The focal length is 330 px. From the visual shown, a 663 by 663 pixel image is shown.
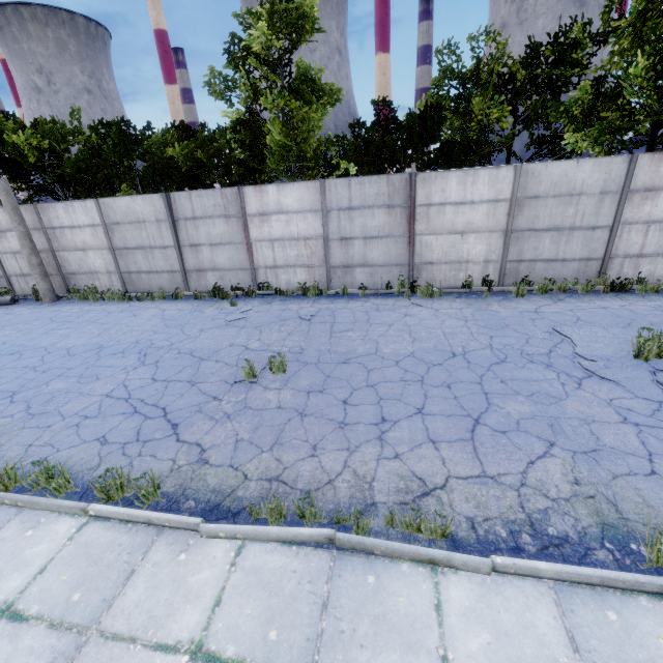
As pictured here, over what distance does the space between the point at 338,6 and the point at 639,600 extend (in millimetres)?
91096

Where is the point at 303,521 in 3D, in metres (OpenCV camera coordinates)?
(-0.32, 2.15, 3.76)

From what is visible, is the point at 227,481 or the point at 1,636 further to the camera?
the point at 227,481

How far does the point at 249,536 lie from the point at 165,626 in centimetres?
95

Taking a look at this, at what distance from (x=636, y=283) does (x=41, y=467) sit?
15.2 m

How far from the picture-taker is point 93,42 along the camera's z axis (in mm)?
79125

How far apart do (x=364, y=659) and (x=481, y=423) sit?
11.1 feet

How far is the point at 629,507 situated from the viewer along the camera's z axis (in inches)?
143

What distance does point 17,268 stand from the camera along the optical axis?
14.5 meters

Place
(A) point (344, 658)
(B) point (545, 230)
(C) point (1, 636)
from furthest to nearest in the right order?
(B) point (545, 230) → (C) point (1, 636) → (A) point (344, 658)

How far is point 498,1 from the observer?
62.5m

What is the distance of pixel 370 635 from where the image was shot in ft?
9.05

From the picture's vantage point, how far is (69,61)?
76312 mm

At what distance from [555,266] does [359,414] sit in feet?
29.6

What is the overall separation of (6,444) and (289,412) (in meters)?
4.59

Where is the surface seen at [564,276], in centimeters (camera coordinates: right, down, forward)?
(743, -177, 1059)

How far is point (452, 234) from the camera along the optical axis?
418 inches

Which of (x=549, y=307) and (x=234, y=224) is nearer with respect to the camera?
(x=549, y=307)

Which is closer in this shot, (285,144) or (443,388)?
(443,388)

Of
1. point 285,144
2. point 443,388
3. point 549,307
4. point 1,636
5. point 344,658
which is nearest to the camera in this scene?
point 344,658

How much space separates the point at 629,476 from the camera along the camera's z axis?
13.1 ft

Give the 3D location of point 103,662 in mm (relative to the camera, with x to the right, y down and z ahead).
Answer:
(-1875, 2716, 2721)

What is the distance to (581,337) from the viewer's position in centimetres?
729
